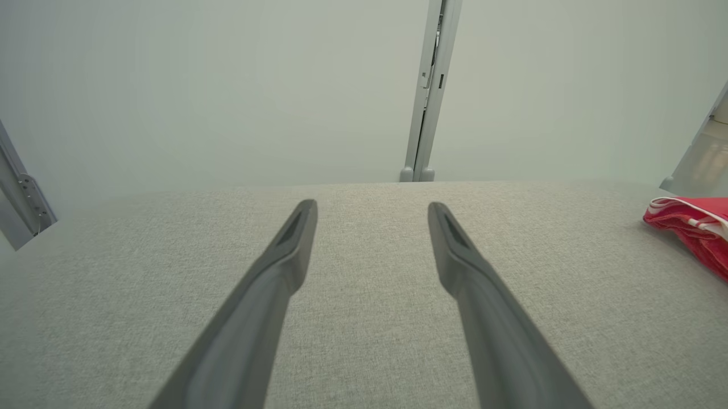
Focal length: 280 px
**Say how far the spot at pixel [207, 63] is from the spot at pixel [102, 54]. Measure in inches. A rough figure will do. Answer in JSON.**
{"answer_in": 8}

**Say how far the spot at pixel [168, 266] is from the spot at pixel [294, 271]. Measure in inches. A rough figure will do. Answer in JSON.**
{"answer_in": 10}

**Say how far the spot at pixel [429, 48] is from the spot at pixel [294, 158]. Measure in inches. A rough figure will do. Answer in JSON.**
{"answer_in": 18}

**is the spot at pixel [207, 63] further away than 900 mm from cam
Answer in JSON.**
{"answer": false}

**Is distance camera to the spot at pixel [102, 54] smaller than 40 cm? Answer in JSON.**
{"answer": false}

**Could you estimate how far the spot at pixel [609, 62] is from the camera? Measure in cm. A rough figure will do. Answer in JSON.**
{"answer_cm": 76}

